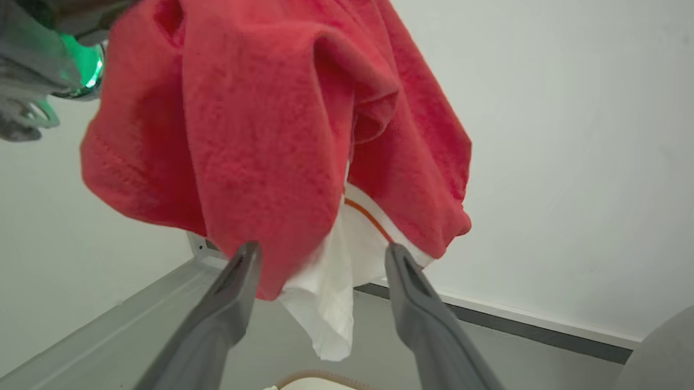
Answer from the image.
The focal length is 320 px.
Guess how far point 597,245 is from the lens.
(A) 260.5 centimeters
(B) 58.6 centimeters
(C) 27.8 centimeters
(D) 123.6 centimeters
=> (B) 58.6 centimeters
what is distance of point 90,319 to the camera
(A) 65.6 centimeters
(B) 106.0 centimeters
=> (A) 65.6 centimeters
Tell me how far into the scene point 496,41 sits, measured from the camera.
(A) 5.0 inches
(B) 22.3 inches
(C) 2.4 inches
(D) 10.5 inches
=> (B) 22.3 inches
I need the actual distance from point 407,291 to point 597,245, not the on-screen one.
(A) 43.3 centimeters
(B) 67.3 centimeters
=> (B) 67.3 centimeters
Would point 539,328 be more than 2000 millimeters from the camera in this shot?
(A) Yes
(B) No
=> (B) No
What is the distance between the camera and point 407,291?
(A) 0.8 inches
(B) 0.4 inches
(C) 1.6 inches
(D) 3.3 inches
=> (D) 3.3 inches
